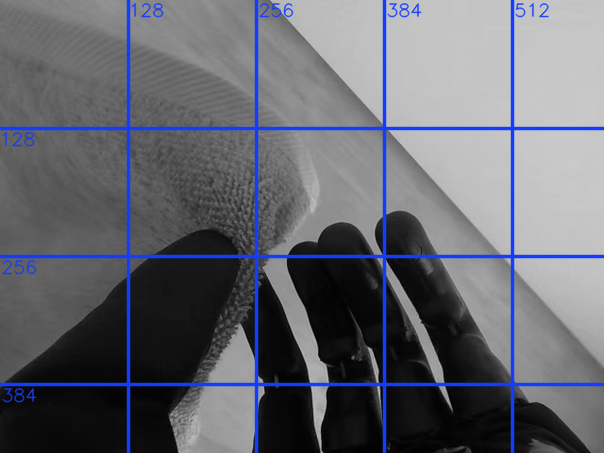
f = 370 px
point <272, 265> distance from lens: 568 mm
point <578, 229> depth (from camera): 611 mm
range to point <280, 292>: 579 mm
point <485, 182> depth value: 613 mm
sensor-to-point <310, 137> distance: 558 mm
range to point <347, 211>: 598 mm
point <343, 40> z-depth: 515 mm
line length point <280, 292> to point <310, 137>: 242 mm
